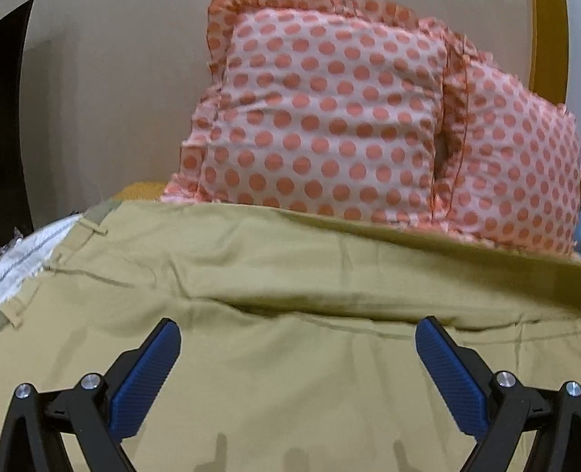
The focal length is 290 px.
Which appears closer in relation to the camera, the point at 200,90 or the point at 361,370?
the point at 361,370

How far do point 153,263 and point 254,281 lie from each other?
0.361ft

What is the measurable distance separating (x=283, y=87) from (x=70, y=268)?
15.85 inches

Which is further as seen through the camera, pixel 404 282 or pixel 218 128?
pixel 218 128

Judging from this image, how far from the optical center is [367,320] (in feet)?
0.824

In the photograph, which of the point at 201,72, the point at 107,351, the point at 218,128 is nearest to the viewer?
the point at 107,351

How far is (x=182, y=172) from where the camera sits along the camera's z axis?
20.30 inches

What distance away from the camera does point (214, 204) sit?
17.36 inches

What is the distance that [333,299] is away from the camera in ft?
0.814

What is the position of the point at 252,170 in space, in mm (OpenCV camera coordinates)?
(-61, -104, 441)

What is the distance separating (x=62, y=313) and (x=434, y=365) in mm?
273

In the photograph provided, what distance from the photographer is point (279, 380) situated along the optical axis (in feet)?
0.602

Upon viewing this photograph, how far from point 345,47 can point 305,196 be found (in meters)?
0.274

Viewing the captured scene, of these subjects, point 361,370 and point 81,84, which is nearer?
point 361,370

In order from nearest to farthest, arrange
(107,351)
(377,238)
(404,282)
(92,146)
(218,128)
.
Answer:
(107,351), (404,282), (377,238), (218,128), (92,146)

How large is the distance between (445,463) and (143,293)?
27.1cm

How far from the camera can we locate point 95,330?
0.602ft

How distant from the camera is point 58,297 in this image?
19.8 cm

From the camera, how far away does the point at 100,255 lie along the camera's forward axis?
267 millimetres

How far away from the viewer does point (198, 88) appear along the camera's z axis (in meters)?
0.514

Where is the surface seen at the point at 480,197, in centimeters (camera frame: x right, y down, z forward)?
(35.9, -7.6, 44.6)

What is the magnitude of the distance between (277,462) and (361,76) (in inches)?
20.17

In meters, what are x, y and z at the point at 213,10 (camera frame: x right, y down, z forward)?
(-0.154, -0.444, 0.410)
